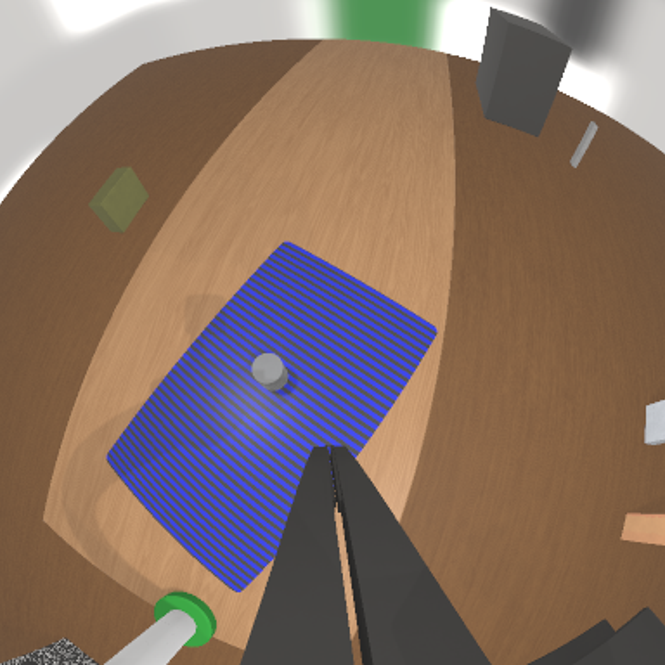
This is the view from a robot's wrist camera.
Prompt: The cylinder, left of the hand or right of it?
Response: I'd say left.

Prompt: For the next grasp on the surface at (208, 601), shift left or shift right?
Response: It's left for the surface at (208, 601).

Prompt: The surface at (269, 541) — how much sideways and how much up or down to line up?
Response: Shift 54 mm left and 243 mm down.

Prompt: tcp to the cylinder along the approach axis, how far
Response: The cylinder: 248 mm.

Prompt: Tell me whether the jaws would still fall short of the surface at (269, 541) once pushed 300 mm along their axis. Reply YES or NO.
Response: NO

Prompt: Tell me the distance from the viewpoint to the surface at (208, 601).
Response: That's 307 mm.

